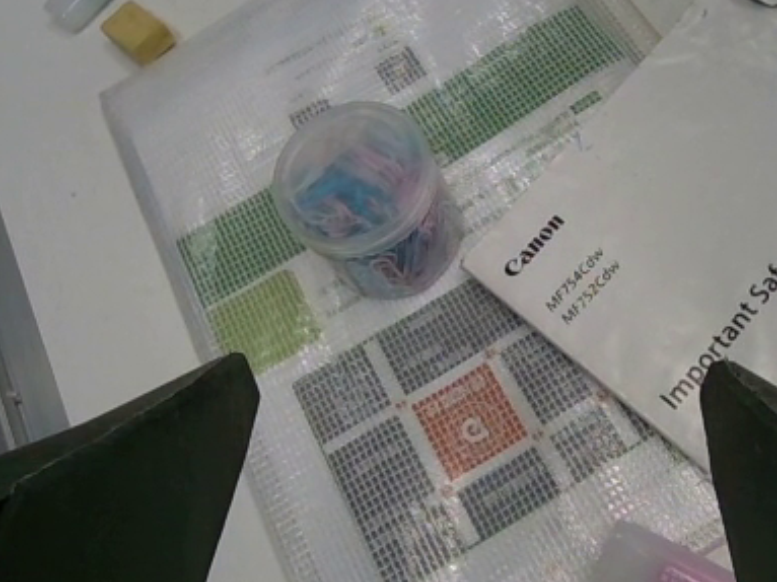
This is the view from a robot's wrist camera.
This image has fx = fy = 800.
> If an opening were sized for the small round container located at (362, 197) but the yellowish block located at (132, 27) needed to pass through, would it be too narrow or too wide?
Too wide.
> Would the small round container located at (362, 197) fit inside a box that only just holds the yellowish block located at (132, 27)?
No.
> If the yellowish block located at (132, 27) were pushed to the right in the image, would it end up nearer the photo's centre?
Yes.
